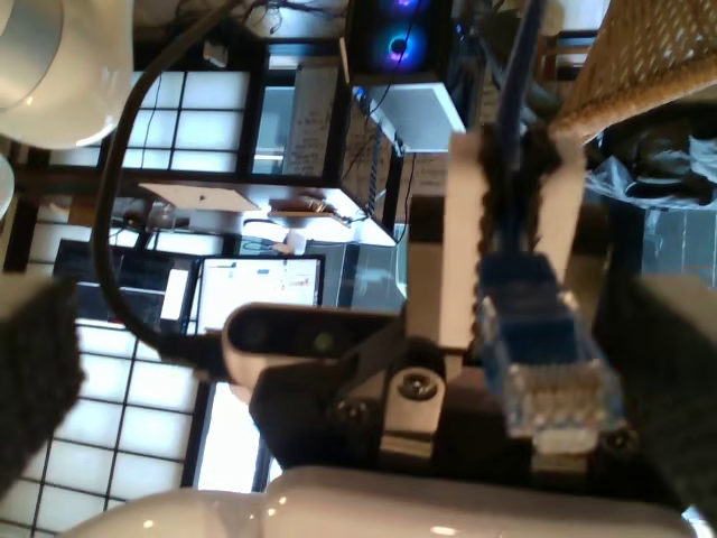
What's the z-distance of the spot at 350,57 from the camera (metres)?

1.630 m

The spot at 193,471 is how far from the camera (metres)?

2.424 m

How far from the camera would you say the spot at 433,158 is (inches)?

94.8 in

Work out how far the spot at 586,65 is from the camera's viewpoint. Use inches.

47.3 in

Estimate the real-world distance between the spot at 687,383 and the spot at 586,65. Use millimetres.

1210 mm

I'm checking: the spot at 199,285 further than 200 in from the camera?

No

